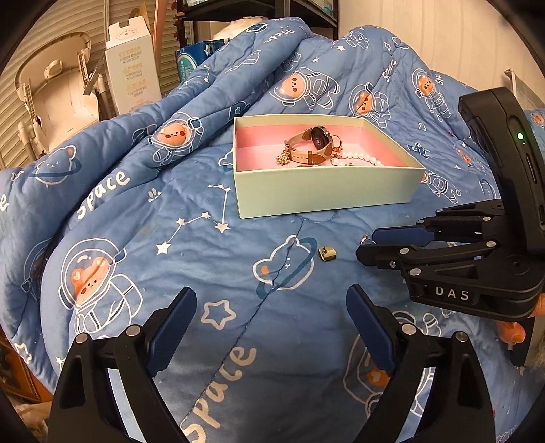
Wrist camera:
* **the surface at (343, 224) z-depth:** 18.6 cm
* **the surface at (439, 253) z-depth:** 8.9 cm
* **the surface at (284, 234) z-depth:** 17.7 cm
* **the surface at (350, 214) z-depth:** 19.5 cm
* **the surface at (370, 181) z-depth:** 17.6 cm
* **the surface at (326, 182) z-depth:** 17.1 cm
